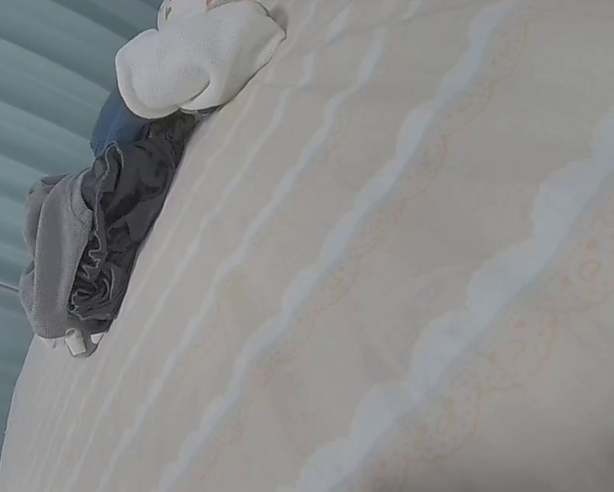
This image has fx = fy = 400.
**For this image, determine the depth of the spot at (x=446, y=81).**
175 mm.

**For this image, determine the depth of the spot at (x=575, y=83).**
124 mm.

**For this image, determine the depth of the spot at (x=57, y=136).**
1451 mm.

**For this image, determine the depth of the spot at (x=8, y=114).**
1336 mm.

**For this image, determine the depth of the spot at (x=377, y=170).**
183 mm.

**For this image, determine the depth of the spot at (x=230, y=88).**
405 mm.

**Would the spot at (x=345, y=420) be more than 79 mm from the camera in this shot?**
Yes.

